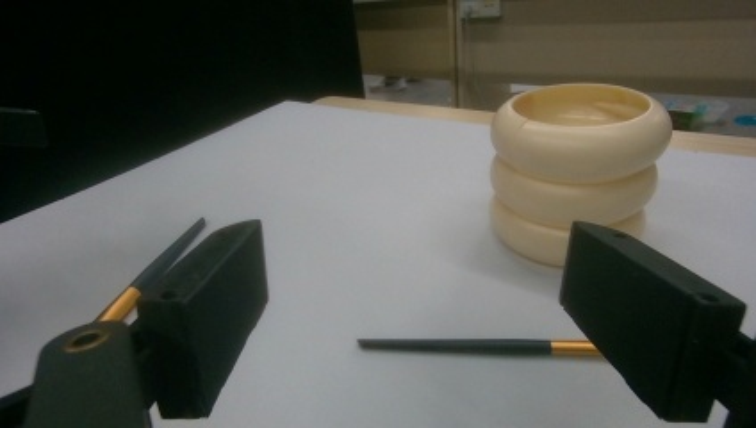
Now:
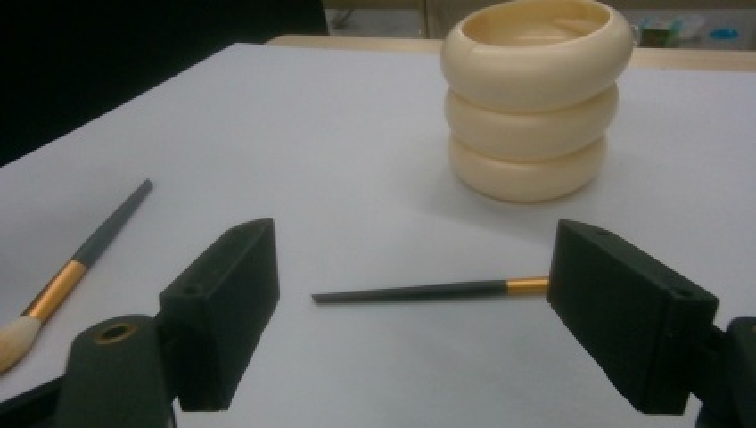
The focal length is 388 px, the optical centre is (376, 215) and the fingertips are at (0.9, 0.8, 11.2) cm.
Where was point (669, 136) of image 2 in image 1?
[706, 215]
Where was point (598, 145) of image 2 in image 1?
[637, 218]
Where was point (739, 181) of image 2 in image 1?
out of view
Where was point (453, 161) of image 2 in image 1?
[495, 223]
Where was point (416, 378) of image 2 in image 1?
out of view
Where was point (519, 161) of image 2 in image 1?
[560, 227]
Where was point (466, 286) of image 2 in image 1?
[509, 343]
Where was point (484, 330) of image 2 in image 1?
[527, 388]
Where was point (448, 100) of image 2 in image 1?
[494, 167]
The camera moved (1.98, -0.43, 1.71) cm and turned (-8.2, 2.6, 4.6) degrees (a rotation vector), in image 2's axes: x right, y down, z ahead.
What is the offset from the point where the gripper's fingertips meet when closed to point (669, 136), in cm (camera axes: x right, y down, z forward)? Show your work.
Same point in image 1: (706, 215)
Lens distortion: small
With the camera's turn undone = (706, 215) rotated by (8.2, -2.6, -4.6) degrees = (678, 135)
Disparity in x = 678 - 669 = 9 px, too small to triangulate
Depth ≈ 27.7 cm
Right of the camera ≈ 21.1 cm
Down from the camera ≈ -5.7 cm
Offset = (right, down, depth) - fingertips = (21.1, -5.7, 27.7) - (0.9, 0.8, 11.2) = (20.2, -6.5, 16.5) cm
Is that point where the fingertips would close? no
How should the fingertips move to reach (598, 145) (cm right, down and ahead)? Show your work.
Same point in image 1: (637, 218)
Lens distortion: small, but the point shifts too little to triangulate reliably
Depth ≈ 23.5 cm
Right of the camera = (x - centre x) · depth / focal length = (598 - 376) · 23.5 / 388 = 13.4 cm
Down from the camera = (y - centre y) · depth / focal length = (145 - 215) · 23.5 / 388 = -4.2 cm
Offset = (right, down, depth) - fingertips = (13.4, -4.2, 23.5) - (0.9, 0.8, 11.2) = (12.5, -5.0, 12.3) cm
Is that point where the fingertips would close? no
